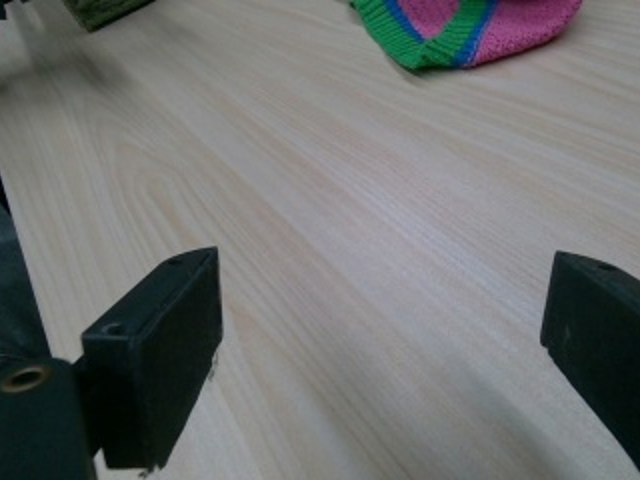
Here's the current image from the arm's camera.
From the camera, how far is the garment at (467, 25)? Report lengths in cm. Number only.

23.0

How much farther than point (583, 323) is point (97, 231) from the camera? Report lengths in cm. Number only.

14.2

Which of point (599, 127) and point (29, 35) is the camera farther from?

point (29, 35)

